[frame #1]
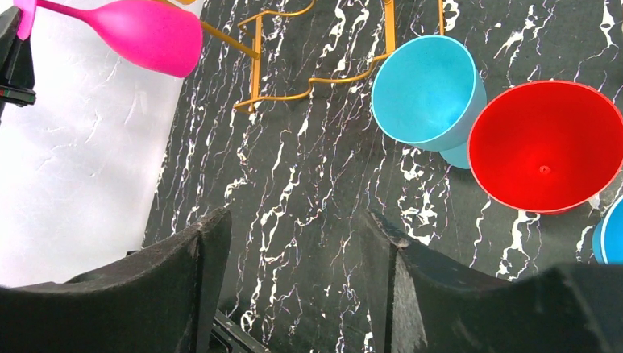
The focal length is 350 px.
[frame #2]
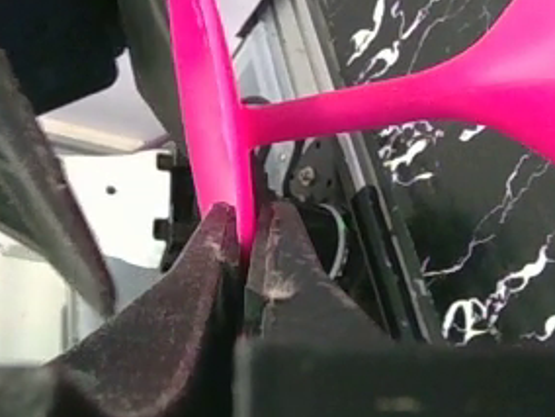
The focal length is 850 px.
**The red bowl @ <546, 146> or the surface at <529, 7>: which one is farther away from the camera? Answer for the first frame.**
surface at <529, 7>

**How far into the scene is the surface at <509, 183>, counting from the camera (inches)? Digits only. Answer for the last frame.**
19.6

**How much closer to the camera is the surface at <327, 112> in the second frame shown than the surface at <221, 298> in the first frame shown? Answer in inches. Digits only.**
17.9

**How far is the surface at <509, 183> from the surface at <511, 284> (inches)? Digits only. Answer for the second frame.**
2.4

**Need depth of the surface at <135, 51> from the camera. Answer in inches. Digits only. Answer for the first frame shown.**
15.3

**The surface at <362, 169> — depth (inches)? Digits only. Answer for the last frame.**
24.7

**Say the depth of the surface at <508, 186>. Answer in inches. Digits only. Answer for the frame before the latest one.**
10.2

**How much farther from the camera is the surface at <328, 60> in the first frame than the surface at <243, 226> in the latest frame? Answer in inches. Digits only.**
16.0

